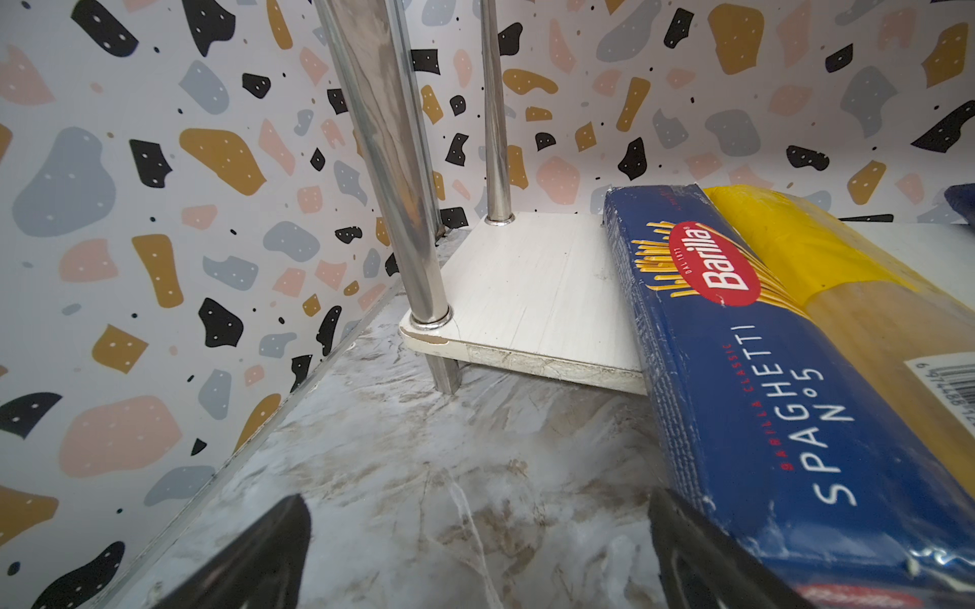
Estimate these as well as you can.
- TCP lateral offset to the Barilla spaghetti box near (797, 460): Right by 9.4 cm.
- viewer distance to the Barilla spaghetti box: 10.0 cm.
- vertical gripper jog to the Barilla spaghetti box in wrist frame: Up by 0.9 cm.
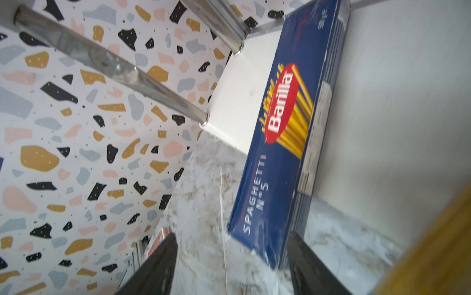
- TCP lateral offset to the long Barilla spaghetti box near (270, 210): Right by 3.4 cm.
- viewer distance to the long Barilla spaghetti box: 13.8 cm.
